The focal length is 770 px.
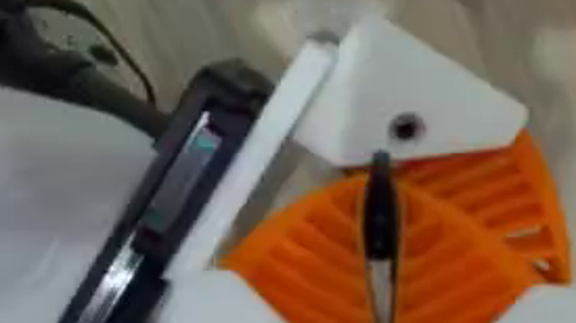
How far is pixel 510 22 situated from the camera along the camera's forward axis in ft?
1.170

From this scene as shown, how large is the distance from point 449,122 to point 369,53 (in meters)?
0.028

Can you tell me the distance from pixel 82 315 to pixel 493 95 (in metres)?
0.120

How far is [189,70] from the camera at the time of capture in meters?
0.391

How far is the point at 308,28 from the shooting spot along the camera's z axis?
1.231 feet

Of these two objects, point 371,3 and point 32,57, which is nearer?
point 32,57

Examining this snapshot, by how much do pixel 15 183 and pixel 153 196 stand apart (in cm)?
3.8

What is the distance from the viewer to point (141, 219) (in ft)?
0.647

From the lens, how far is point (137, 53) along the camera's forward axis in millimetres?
394

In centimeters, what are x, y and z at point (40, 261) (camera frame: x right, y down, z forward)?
(-5.6, 2.3, 18.2)

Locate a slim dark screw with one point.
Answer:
[380, 210]

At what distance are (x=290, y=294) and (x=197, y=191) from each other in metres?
0.062

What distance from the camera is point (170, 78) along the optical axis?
15.52 inches

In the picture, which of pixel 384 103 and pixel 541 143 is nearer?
pixel 384 103

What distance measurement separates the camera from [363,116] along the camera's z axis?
0.197 m

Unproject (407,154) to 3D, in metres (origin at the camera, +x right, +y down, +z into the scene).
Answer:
(0.032, -0.002, 0.201)

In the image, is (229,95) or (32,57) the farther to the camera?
(32,57)

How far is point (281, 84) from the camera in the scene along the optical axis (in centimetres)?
19.0
